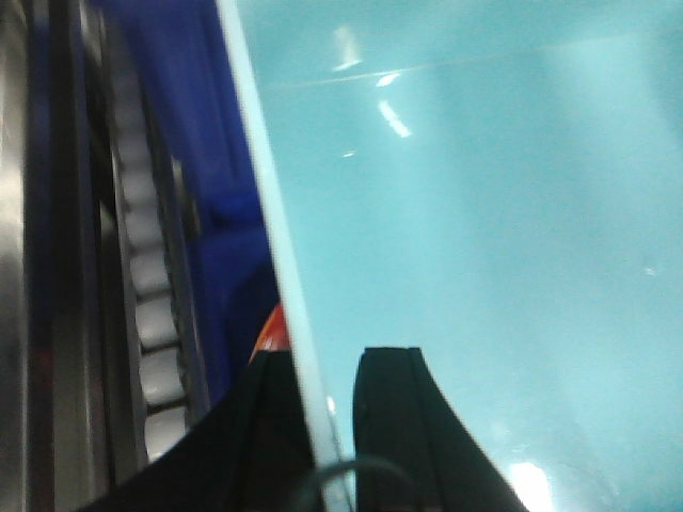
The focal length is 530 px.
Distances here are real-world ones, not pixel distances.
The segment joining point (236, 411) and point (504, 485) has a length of 41 mm.
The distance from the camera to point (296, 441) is 83 mm.
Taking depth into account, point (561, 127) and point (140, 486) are 228 mm apart.
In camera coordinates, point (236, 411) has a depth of 85 mm.
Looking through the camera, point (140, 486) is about 67 mm away.
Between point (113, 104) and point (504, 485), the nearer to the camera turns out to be point (504, 485).
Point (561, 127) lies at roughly 238 mm from the camera.
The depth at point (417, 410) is 84 mm.
